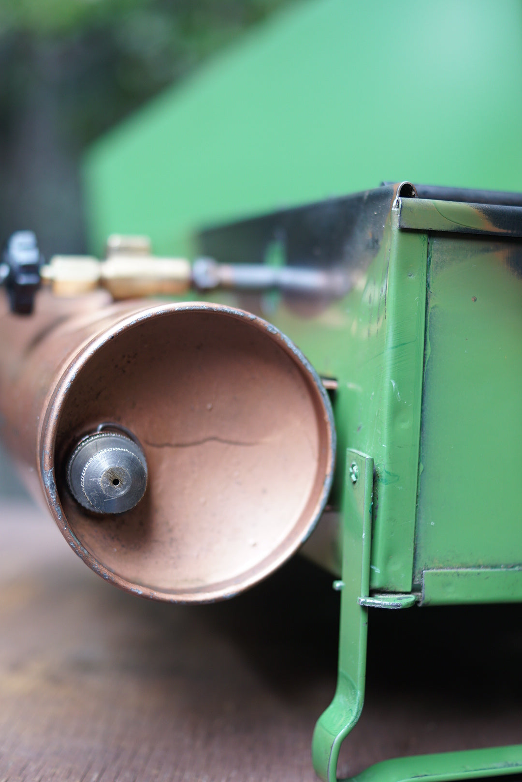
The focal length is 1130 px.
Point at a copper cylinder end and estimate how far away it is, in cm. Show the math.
Pixel: (186, 448)
Edges: (118, 305), (247, 586)
Size in the image = sqrt((247 - 118)**2 + (586 - 305)**2) = 309 px
Real size ~ 9.3 cm
Depth = focal length * real size / size in the image = 1130 * 9.3 / 309 = 34.0 cm
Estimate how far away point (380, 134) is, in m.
0.48
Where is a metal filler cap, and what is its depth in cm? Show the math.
Pixel: (107, 472)
Edges: (97, 432), (117, 512)
Size in the image = sqrt((117 - 97)**2 + (512 - 432)**2) = 82 px
Real size ~ 2.3 cm
Depth = focal length * real size / size in the image = 1130 * 2.3 / 82 = 31.7 cm
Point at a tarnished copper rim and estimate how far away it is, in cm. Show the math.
Pixel: (55, 414)
Edges: (65, 368), (299, 546)
Size in the image = sqrt((299 - 65)**2 + (546 - 368)**2) = 294 px
Real size ~ 8.2 cm
Depth = focal length * real size / size in the image = 1130 * 8.2 / 294 = 31.5 cm
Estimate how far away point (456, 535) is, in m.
0.32
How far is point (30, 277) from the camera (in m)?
0.40
